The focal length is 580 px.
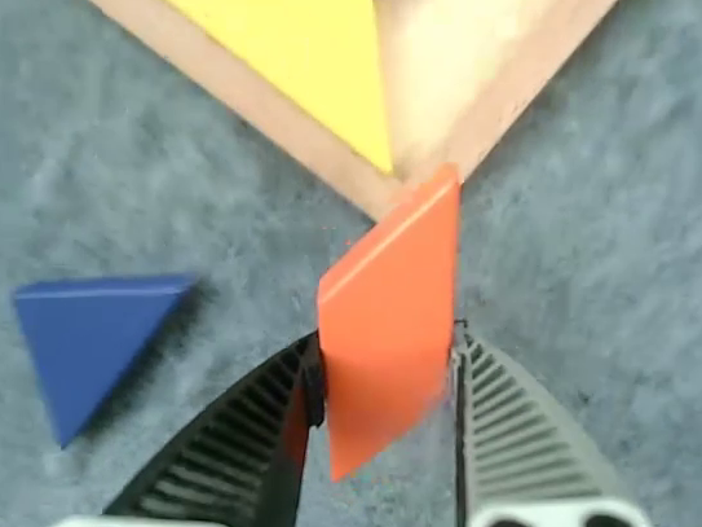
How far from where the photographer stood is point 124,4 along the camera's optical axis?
4.84 inches

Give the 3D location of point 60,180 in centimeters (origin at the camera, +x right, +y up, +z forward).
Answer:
(-7.1, 2.0, 14.5)

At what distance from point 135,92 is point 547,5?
9.3 cm

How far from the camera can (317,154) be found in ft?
0.427

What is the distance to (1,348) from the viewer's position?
165mm

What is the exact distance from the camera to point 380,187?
131 mm

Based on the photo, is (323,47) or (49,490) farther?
(49,490)

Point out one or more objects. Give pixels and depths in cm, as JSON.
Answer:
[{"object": "large yellow triangle", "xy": [288, 18], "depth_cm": 11.9}, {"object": "dark blue triangle", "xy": [85, 337], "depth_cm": 15.2}, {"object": "tray", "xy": [235, 79], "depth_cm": 12.6}]

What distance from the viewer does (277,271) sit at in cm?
15.0

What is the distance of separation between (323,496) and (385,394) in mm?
61

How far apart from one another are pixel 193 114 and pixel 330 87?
3.6 cm

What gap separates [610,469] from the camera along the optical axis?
3.26 inches

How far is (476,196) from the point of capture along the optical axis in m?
0.137

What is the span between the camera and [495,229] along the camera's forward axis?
0.458ft

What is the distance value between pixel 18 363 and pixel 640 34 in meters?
0.176

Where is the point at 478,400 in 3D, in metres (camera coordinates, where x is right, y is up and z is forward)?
(0.022, -0.024, 0.102)

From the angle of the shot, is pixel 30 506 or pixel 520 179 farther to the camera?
pixel 30 506

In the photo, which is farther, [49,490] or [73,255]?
[49,490]
